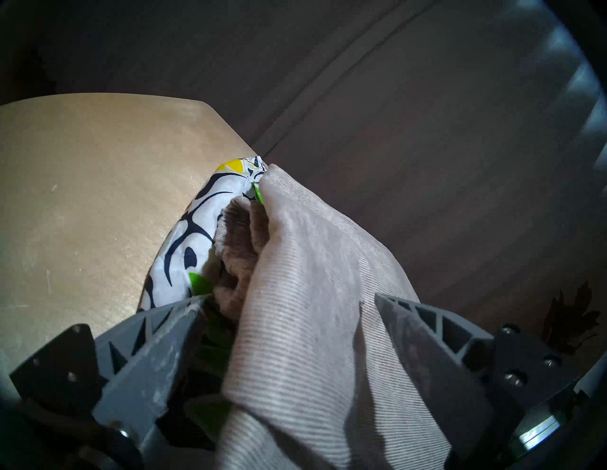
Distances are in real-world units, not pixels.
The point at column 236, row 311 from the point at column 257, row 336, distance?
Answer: About 1.5 in
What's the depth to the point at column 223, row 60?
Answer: About 31.3 in
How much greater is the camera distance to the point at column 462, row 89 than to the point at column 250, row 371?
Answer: About 27.0 in
